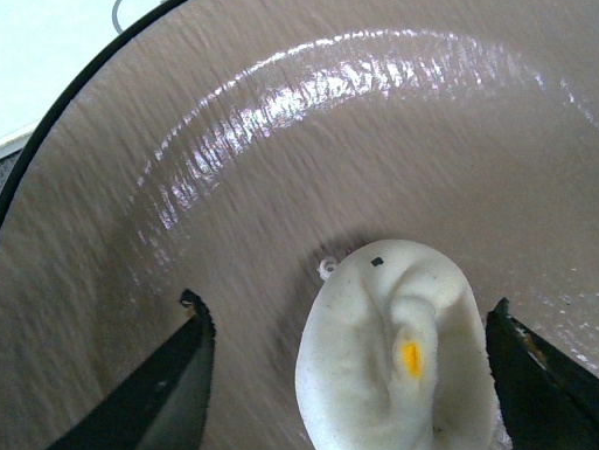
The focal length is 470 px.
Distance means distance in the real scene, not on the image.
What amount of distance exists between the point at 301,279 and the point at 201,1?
87 millimetres

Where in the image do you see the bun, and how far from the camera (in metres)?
[391, 367], 0.101 metres

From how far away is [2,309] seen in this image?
11.2 cm

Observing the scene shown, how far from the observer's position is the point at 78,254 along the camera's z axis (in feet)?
0.404

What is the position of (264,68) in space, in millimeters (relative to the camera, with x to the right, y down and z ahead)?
(-11, -48, 143)

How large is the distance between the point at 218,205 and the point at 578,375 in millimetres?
100

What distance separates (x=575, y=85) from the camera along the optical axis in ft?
0.443

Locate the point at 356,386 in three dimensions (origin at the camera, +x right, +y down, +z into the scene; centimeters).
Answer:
(1.2, 3.5, 10.1)

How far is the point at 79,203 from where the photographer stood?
0.125 m

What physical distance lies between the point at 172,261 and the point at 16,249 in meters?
0.039

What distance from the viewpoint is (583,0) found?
0.434 ft

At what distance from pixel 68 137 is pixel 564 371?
12.7 centimetres

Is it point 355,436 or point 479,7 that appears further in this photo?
point 479,7

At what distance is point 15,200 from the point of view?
118 mm

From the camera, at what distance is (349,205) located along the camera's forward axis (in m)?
0.141

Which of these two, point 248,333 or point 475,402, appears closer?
point 475,402

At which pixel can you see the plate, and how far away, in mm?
(281, 151), 145 mm

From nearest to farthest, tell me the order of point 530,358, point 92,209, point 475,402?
1. point 530,358
2. point 475,402
3. point 92,209

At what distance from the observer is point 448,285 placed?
0.109 m
